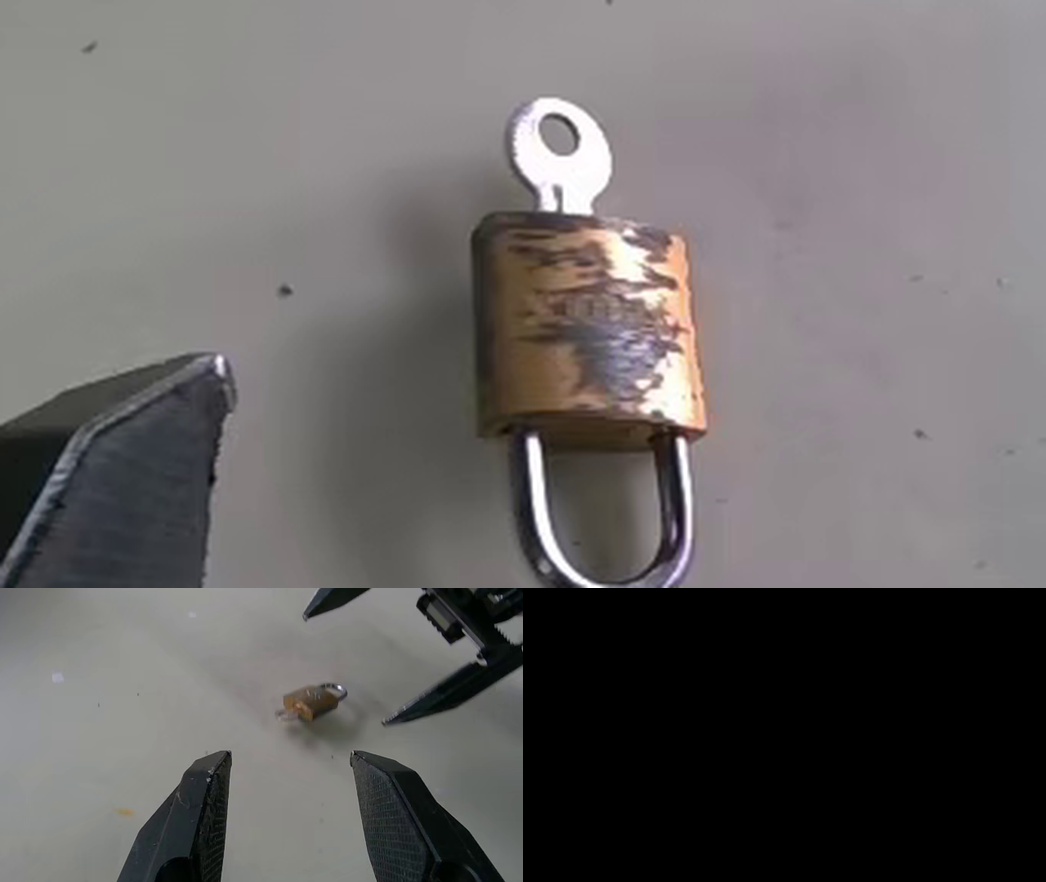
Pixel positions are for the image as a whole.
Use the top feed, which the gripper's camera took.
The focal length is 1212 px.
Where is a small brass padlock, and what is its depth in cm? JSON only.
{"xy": [595, 335], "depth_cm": 12.1}
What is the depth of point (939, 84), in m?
0.150
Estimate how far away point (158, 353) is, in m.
0.124
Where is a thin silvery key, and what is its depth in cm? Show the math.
Position in the image: (557, 151)
Edges: (508, 158), (609, 158)
Span in the image = 609 − 508 = 101 px
Physical span ≈ 1.2 cm
Depth = focal length × physical span / span in the image = 1212 × 1.2 / 101 = 14.4 cm
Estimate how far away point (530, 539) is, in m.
0.118
